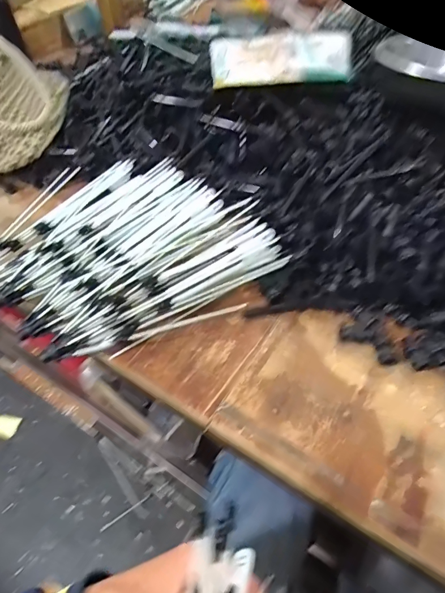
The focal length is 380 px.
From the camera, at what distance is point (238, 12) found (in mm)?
1067

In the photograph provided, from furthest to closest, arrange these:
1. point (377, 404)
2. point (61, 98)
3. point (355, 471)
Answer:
point (61, 98)
point (377, 404)
point (355, 471)

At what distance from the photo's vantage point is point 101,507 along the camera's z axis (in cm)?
102.3

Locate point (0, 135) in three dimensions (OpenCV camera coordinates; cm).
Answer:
(-36.5, -26.5, 62.6)

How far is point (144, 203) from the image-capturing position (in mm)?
525

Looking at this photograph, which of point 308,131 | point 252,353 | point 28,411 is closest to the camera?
point 252,353

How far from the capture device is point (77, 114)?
28.20 inches

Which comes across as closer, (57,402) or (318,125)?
(318,125)

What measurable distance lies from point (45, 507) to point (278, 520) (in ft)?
2.847

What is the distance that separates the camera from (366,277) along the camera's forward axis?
439mm

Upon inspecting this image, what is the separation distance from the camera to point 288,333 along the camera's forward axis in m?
0.453

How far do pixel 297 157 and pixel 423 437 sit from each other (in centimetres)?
40.2

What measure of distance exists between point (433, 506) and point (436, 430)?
0.237 feet

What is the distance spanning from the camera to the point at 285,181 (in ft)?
1.827

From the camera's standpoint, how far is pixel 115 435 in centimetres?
109.9

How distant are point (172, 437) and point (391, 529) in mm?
639

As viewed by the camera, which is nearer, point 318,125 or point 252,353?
point 252,353

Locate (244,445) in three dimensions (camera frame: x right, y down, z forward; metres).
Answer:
(0.022, 0.149, 0.379)

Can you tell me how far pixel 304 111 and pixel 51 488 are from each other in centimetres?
109.6

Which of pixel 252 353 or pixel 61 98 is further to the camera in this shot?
pixel 61 98

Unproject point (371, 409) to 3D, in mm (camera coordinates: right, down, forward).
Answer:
(154, 117, 393)

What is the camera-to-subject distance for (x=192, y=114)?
613 millimetres

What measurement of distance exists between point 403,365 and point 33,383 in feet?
3.778
